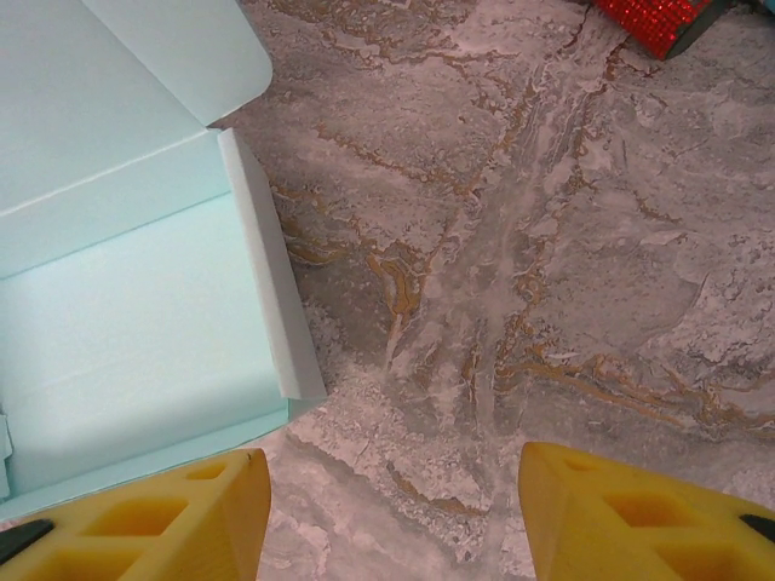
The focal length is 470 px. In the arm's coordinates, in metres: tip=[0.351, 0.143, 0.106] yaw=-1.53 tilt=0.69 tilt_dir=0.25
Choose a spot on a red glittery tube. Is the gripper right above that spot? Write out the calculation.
Red glittery tube: pixel (666, 24)
Going straight down, the gripper lands at: (434, 437)
Error right in the picture ≈ 0.091 m
Error up in the picture ≈ 0.141 m
Picture right, in the arm's axes = (cos(yaw), sin(yaw)) = (cos(-1.53), sin(-1.53)) = (0.041, -0.999)
Picture up, in the arm's axes = (-sin(yaw), cos(yaw)) = (0.999, 0.041)
Move = error right × picture right + error up × picture up = 0.091 × (0.041, -0.999) + 0.141 × (0.999, 0.041) = (0.145, -0.085) m
Target = tip + move = (0.351, 0.143) + (0.145, -0.085) = (0.496, 0.058) m
Distance to move = √(0.145² + (-0.085)²) = 0.168 m
Lined up (within 0.02 m)? 0.168 ≥ 0.02, so no
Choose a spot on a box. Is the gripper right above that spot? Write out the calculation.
Box: pixel (158, 350)
Going straight down, the gripper lands at: (434, 437)
Error right in the picture ≈ -0.117 m
Error up in the picture ≈ 0.037 m
Picture right, in the arm's axes = (cos(yaw), sin(yaw)) = (cos(-1.53), sin(-1.53)) = (0.041, -0.999)
Picture up, in the arm's axes = (-sin(yaw), cos(yaw)) = (0.999, 0.041)
Move = error right × picture right + error up × picture up = -0.117 × (0.041, -0.999) + 0.037 × (0.999, 0.041) = (0.032, 0.118) m
Target = tip + move = (0.351, 0.143) + (0.032, 0.118) = (0.383, 0.261) m
Distance to move = √(0.032² + 0.118²) = 0.122 m
Lined up (within 0.02 m)? 0.122 ≥ 0.02, so no
